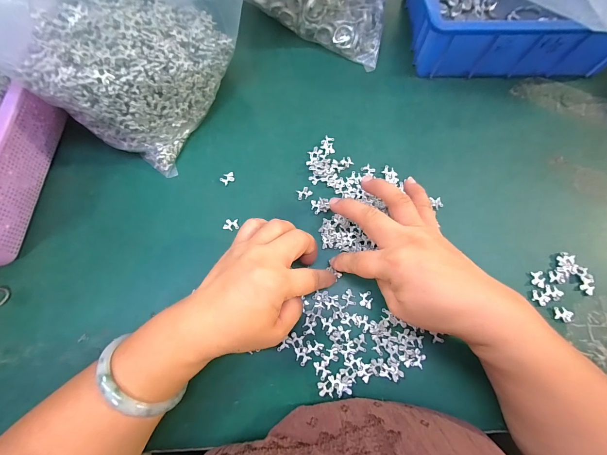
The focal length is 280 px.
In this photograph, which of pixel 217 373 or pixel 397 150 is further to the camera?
pixel 397 150

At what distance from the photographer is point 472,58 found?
31.5 cm

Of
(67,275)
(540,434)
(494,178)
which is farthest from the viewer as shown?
(494,178)

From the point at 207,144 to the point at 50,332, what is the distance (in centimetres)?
24.1

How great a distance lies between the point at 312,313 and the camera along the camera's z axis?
0.859ft

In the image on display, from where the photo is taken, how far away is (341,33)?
33.8 centimetres

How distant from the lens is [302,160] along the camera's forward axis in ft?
1.033

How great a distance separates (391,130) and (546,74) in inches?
8.03

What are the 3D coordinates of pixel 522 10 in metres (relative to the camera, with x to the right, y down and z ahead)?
(0.284, -0.281, 0.357)

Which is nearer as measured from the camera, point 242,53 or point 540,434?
point 540,434

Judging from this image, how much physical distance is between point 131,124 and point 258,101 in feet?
0.480

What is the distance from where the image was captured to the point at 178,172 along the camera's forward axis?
1.025 feet

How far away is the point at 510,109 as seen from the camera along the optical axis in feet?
1.076

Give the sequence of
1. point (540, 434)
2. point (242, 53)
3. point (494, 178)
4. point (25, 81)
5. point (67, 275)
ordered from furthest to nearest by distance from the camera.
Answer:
1. point (242, 53)
2. point (494, 178)
3. point (67, 275)
4. point (25, 81)
5. point (540, 434)

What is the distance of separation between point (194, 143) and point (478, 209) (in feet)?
1.069

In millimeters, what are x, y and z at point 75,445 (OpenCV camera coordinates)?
(-148, 141, 178)

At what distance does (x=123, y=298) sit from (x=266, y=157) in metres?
0.209

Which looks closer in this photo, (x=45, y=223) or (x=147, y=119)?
(x=147, y=119)

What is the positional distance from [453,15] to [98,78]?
418 mm

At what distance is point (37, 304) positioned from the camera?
0.268 metres

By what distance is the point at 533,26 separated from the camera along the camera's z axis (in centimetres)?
27.8

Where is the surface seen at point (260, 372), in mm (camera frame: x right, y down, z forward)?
(-39, 132, 249)

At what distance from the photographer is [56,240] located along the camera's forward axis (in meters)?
0.289
